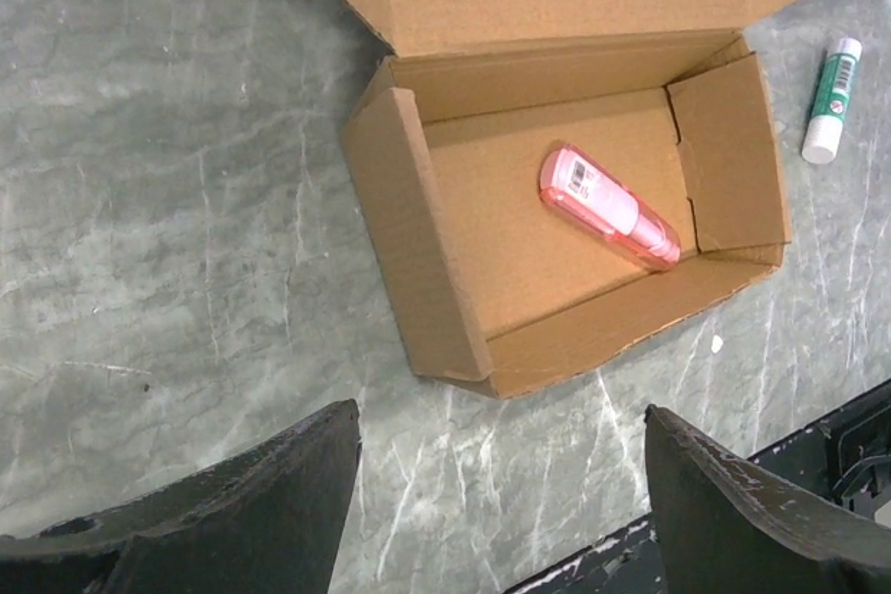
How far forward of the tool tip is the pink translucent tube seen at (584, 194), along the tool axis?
about 13.4 cm
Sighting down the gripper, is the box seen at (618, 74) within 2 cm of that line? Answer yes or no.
no
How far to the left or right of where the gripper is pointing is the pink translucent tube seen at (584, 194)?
right: 2.9 cm
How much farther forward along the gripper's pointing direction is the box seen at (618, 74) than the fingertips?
about 17.8 cm
